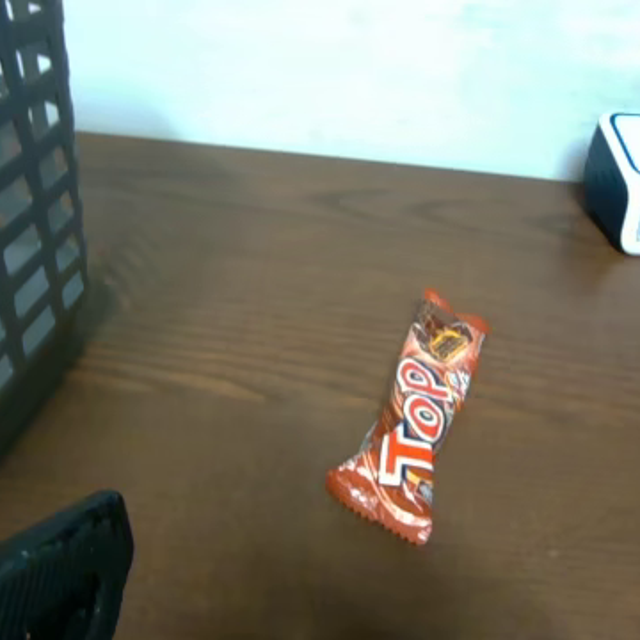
The approach-axis offset between the TCP and the snack packet near <383, 482> is 5.4 in.
The lateral offset of the snack packet near <383, 482> from the gripper fingertips is 0.3 in left.
